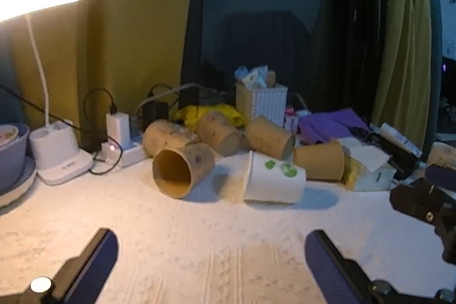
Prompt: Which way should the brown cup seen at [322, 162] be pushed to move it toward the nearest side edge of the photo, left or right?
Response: Right.

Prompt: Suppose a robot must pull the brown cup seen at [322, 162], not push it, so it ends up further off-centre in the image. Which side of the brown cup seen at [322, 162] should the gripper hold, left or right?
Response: Right.

